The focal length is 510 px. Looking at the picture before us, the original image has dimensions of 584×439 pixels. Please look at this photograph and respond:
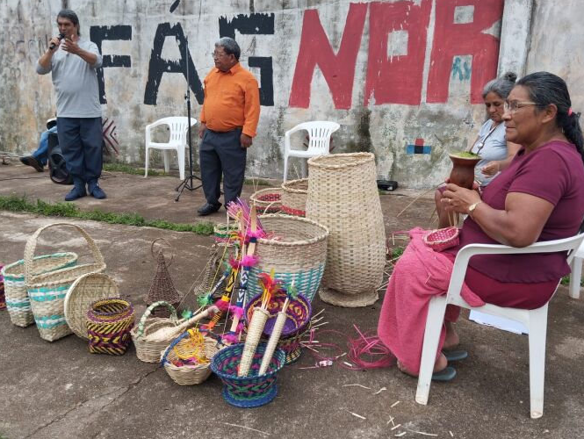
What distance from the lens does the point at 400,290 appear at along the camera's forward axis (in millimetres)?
2397

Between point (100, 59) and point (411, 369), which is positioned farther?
point (100, 59)

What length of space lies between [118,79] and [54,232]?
170 inches

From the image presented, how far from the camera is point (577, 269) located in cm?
338

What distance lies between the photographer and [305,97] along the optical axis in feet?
23.4

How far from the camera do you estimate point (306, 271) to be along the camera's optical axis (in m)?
2.88

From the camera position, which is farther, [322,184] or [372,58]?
[372,58]

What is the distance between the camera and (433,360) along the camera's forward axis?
7.58 feet

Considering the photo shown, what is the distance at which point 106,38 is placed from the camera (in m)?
8.43

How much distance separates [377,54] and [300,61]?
1.09 m

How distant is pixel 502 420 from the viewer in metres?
2.23

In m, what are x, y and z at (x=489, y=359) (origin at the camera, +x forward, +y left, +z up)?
(2.72, -1.06, -0.75)

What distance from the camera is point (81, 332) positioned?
2817mm

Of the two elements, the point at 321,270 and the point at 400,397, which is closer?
the point at 400,397

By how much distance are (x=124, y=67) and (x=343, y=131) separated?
3.89 meters

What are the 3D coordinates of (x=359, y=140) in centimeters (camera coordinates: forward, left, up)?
(693, -92, 107)

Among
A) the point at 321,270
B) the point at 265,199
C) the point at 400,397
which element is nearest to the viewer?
the point at 400,397

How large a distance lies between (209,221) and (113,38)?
4692 mm

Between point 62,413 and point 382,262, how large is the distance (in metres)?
2.00

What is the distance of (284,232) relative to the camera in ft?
11.0

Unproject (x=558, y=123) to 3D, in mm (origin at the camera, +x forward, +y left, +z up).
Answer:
(2051, -1081, 389)

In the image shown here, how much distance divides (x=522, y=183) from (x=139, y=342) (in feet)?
6.45

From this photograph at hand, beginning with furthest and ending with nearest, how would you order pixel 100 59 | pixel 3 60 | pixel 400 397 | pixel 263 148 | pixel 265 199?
1. pixel 3 60
2. pixel 263 148
3. pixel 100 59
4. pixel 265 199
5. pixel 400 397
